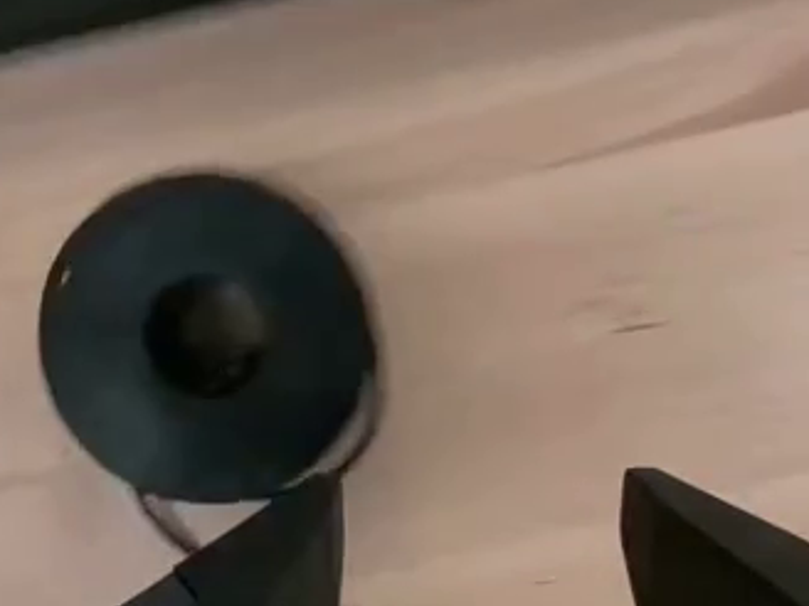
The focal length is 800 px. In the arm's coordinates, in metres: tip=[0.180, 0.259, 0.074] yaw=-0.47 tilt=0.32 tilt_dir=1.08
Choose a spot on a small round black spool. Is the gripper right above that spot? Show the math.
Small round black spool: pixel (203, 336)
Where the gripper would land: (441, 428)
Error right in the picture ~ -0.056 m
Error up in the picture ~ 0.023 m
Picture right, in the arm's axes = (cos(yaw), sin(yaw)) = (cos(-0.47), sin(-0.47)) = (0.892, -0.453)
Picture up, in the arm's axes = (-sin(yaw), cos(yaw)) = (0.453, 0.892)
Move = error right * picture right + error up * picture up = -0.056 * (0.892, -0.453) + 0.023 * (0.453, 0.892) = (-0.040, 0.046) m
Target = tip + move = (0.180, 0.259) + (-0.040, 0.046) = (0.140, 0.305) m
Distance to move = sqrt((-0.040)**2 + 0.046**2) = 0.061 m
Lined up (within 0.02 m)? 0.061 >= 0.02, so no
